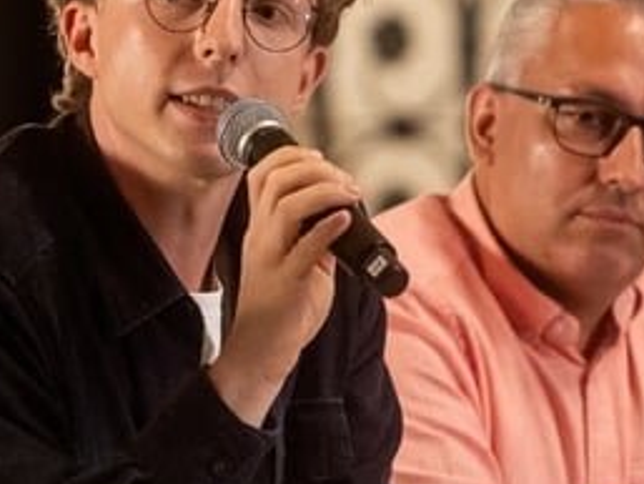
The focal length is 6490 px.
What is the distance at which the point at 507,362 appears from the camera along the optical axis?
6.25 metres

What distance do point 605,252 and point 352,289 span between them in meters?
0.48

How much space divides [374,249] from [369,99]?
791cm

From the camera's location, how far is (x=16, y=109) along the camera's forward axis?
57.1 ft

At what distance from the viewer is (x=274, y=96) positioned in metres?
5.17

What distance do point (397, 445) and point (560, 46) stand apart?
22.9 inches

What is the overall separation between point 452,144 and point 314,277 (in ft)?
24.4

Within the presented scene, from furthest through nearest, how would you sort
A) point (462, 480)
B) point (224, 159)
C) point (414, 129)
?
point (414, 129) → point (462, 480) → point (224, 159)

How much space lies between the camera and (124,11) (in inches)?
204

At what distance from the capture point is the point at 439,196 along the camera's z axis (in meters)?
6.56

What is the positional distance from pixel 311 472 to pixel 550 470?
76 cm

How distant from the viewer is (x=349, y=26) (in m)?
12.7

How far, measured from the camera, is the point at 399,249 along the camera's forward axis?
20.6ft

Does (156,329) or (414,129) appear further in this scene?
(414,129)

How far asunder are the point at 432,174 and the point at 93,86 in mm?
6572

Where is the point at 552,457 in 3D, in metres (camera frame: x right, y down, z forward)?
(0.22, 0.21, 6.26)

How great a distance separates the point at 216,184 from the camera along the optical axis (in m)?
5.25

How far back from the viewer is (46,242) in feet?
17.0

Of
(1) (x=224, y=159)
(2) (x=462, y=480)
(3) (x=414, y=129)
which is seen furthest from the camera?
(3) (x=414, y=129)

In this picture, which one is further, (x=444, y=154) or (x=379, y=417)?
(x=444, y=154)

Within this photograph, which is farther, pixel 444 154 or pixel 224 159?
pixel 444 154

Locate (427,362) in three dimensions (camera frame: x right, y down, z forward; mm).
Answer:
(99, 113, 6101)

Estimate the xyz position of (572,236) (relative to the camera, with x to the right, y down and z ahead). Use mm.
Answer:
(237, -5, 6148)
